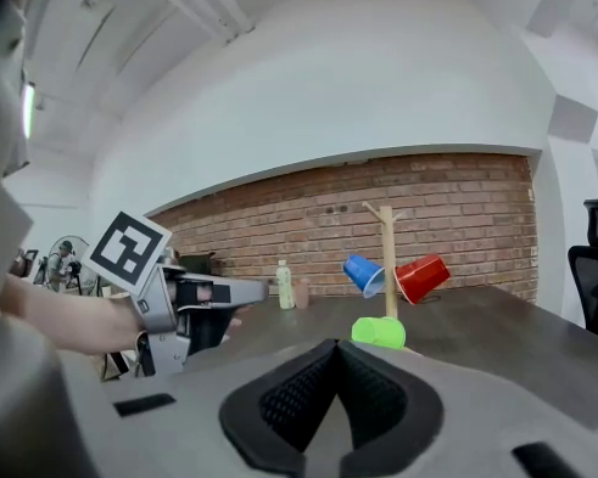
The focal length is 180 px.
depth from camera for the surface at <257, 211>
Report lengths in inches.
About 43.4in
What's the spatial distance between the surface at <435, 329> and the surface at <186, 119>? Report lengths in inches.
About 75.3in
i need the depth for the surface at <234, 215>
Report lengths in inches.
About 46.2in
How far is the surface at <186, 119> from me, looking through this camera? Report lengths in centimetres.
About 121.7cm
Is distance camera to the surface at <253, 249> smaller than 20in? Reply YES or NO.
NO
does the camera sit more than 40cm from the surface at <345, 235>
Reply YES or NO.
YES
